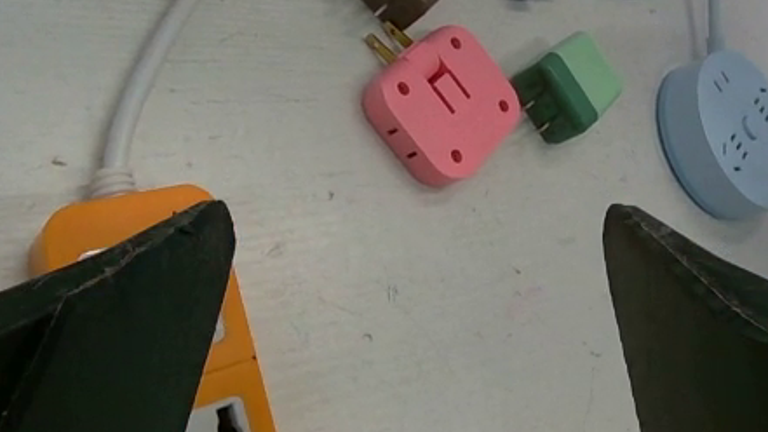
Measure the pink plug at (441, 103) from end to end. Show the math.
Actual span ≈ 5.8 cm
Opposite edges: (399, 54), (487, 158)
Span in the image = sqrt((487 - 399)^2 + (158 - 54)^2) = 136 px
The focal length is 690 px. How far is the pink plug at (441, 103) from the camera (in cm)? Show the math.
Depth = focal length * actual span / span in the image = 690 * 5.8 / 136 = 29.4 cm
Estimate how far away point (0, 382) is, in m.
0.074
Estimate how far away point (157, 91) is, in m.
0.241
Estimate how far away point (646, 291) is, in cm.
11.8
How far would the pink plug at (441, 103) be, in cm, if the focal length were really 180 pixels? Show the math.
Depth = focal length * actual span / span in the image = 180 * 5.8 / 136 = 7.7 cm
